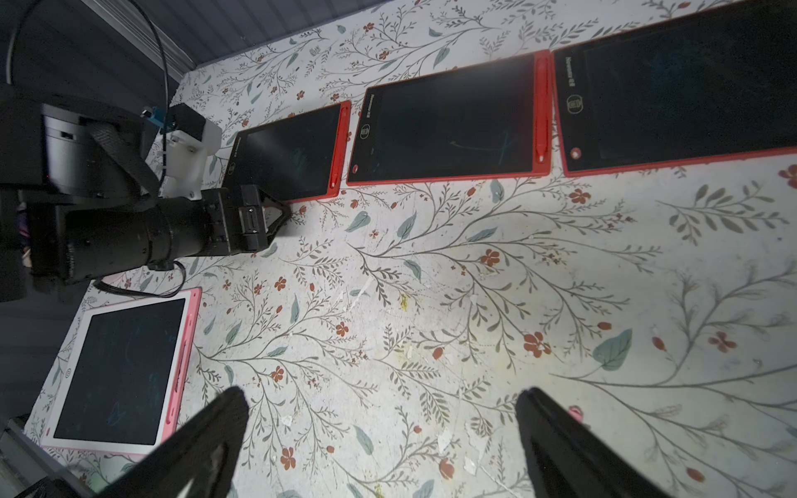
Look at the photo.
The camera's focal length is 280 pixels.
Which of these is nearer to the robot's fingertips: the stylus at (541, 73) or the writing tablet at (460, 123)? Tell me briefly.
It's the writing tablet.
